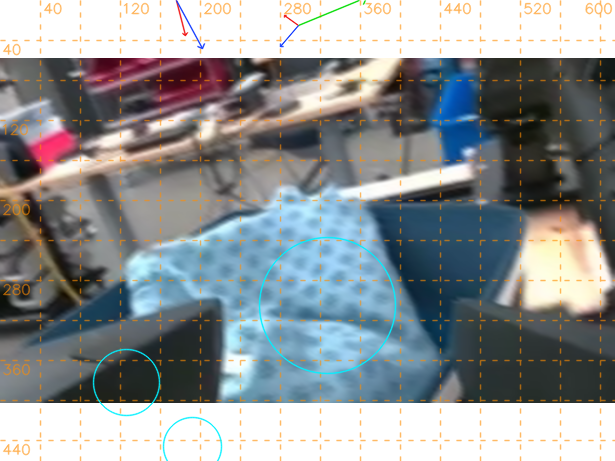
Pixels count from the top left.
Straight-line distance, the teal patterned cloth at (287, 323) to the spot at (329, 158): 6.5 ft.
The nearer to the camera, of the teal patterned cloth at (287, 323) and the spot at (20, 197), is the teal patterned cloth at (287, 323).
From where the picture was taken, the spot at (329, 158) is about 7.3 ft away.
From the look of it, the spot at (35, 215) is 8.8 ft from the camera.
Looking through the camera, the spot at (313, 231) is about 1.3 ft away.
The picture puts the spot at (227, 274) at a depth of 1.2 ft.
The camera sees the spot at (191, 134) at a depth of 6.9 ft.
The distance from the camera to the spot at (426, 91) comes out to 7.2 ft.
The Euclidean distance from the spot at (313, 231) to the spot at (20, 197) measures 8.1 ft.
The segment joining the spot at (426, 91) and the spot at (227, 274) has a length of 6.5 ft.
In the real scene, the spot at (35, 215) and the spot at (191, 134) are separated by 3.5 ft, point to point.
